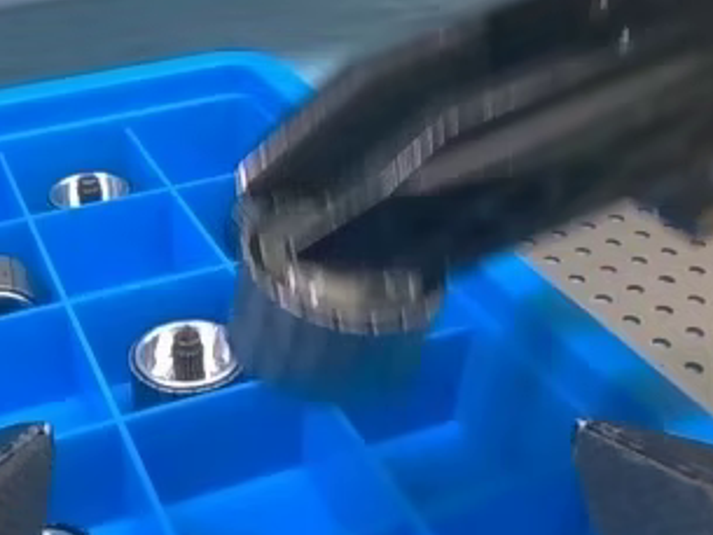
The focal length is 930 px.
Q1. Quick one: depth of point (344,522), in cm? Roughly is fine. Reply in plain English.
A1. Looking through the camera, point (344,522) is about 23 cm away.

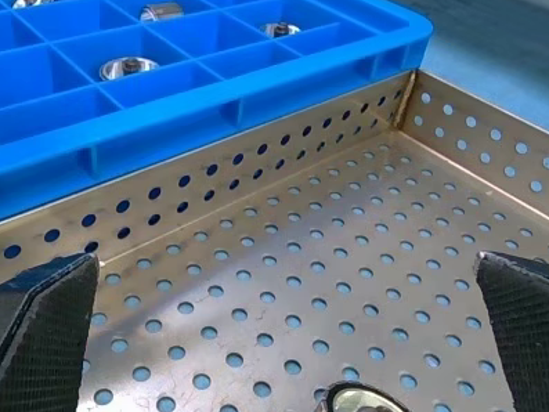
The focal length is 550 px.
Q2. Quick one: depth of point (288,201), in cm? Roughly is fine. Reply in plain English.
A2. Looking through the camera, point (288,201) is about 27 cm away.

